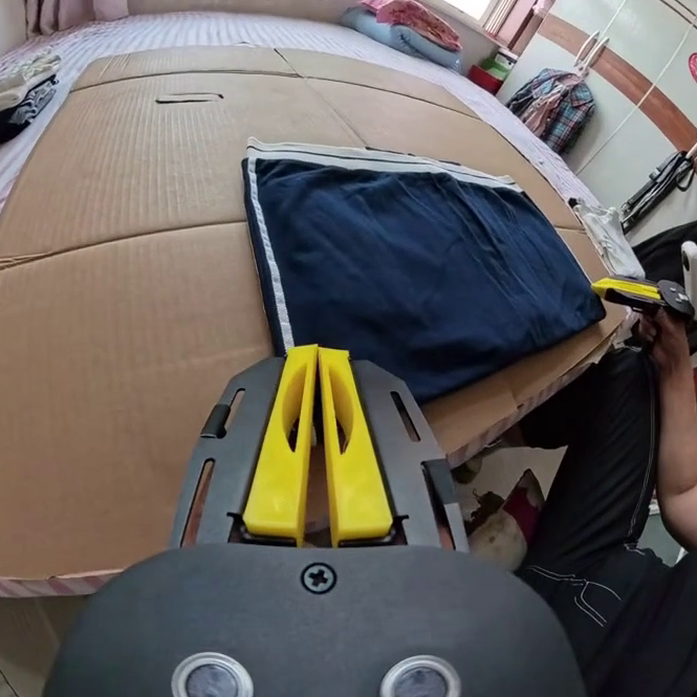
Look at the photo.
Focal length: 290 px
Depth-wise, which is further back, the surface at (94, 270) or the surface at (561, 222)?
the surface at (561, 222)

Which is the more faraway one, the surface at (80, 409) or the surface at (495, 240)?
the surface at (495, 240)

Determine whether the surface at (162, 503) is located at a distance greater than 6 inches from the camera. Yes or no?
yes

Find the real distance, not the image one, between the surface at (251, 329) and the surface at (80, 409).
7.9 inches

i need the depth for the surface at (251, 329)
12.1 inches

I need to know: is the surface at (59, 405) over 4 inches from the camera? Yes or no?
yes

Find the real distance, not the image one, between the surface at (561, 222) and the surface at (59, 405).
52.1 inches

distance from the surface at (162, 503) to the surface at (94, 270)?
10.9 inches

